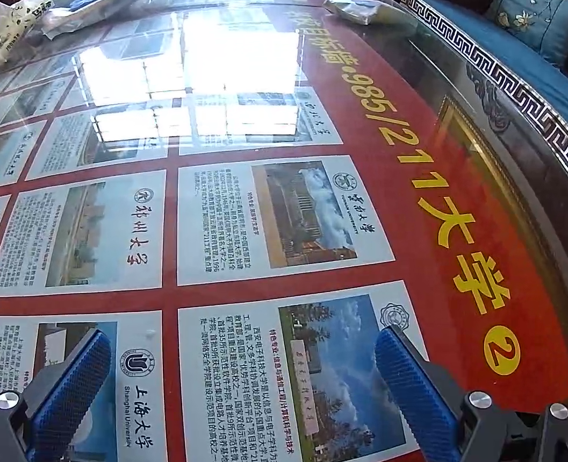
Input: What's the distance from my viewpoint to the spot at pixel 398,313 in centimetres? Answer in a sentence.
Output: The depth is 13.0cm.
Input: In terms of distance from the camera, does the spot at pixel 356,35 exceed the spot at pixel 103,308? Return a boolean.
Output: true
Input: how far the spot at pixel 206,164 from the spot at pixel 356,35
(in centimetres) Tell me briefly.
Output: Best guess: 27.9cm.
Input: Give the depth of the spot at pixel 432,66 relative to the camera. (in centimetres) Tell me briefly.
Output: 30.0cm, roughly.
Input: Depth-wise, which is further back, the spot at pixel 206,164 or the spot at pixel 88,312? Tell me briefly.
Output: The spot at pixel 206,164, by depth.
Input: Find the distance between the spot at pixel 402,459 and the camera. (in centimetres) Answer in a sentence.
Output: I'd say 9.4cm.
